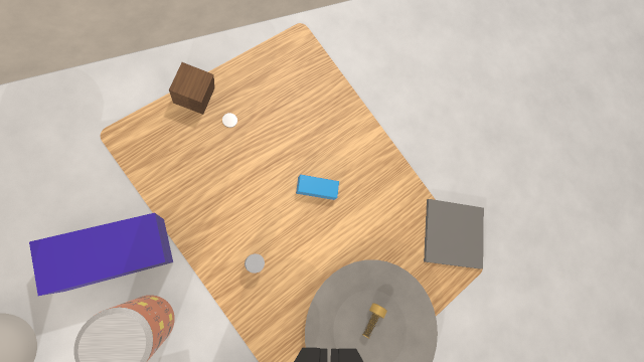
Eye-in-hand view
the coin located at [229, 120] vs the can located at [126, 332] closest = the can
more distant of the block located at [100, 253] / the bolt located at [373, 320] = the bolt
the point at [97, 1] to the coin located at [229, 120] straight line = 411mm
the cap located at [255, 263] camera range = 421mm
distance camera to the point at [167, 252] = 400mm
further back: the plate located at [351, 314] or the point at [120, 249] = the plate located at [351, 314]
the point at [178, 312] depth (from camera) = 420mm
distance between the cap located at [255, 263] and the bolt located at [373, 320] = 151mm
